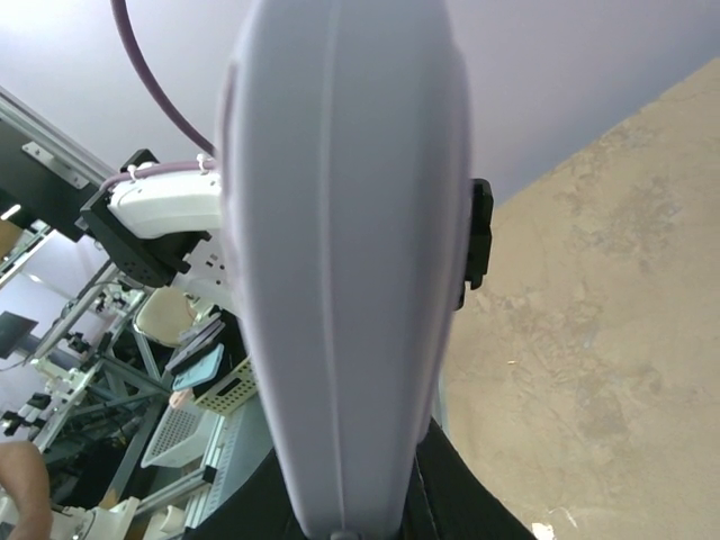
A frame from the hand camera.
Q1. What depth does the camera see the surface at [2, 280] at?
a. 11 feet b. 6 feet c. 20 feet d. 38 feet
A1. a

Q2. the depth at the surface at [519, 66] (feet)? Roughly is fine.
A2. 2 feet

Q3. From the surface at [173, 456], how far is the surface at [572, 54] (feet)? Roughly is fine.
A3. 4 feet

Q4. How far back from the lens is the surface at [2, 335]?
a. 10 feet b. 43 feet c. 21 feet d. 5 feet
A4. a

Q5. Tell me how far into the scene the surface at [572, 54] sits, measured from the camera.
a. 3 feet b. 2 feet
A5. b

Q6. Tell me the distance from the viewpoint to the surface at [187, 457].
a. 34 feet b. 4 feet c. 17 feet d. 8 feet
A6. b

